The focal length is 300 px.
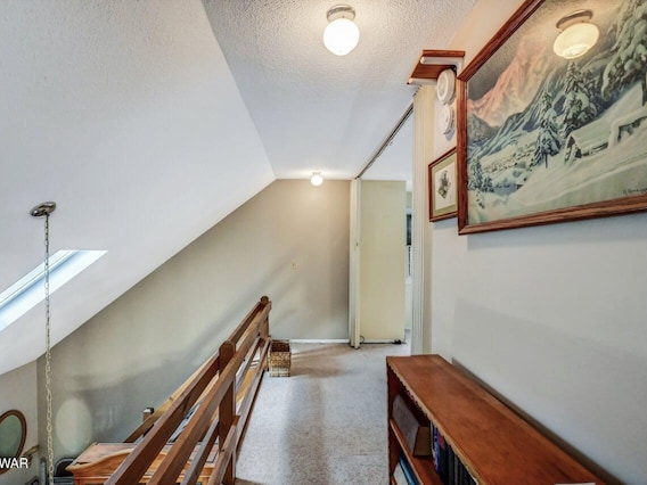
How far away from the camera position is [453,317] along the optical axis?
141 cm

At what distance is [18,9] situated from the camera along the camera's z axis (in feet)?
2.60

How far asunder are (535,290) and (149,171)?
2.03m

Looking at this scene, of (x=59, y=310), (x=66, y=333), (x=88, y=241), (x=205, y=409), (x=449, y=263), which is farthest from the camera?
(x=66, y=333)

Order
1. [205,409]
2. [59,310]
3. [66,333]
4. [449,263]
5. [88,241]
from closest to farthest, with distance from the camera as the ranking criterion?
[205,409], [449,263], [88,241], [59,310], [66,333]

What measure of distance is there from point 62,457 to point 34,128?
4758 millimetres

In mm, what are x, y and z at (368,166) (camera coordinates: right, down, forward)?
(506, -868, 3496)

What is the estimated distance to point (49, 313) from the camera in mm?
2578

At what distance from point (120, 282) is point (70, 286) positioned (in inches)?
33.0

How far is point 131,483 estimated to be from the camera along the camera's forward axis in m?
0.74

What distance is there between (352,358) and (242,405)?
176cm

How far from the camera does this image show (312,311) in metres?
4.24

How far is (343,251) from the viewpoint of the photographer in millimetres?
4313

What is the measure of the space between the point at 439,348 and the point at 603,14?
1335 millimetres

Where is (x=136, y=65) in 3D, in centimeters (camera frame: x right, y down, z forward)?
(-75, -70, 116)

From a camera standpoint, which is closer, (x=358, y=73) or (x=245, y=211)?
(x=358, y=73)

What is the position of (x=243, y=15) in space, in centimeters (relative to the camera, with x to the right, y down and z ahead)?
(-33, -91, 120)

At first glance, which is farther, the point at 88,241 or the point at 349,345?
the point at 349,345

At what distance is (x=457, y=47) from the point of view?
4.44 feet

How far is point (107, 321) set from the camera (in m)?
3.90

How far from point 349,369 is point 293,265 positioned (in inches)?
62.8

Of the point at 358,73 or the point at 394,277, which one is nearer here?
the point at 358,73

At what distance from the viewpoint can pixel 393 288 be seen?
416 centimetres
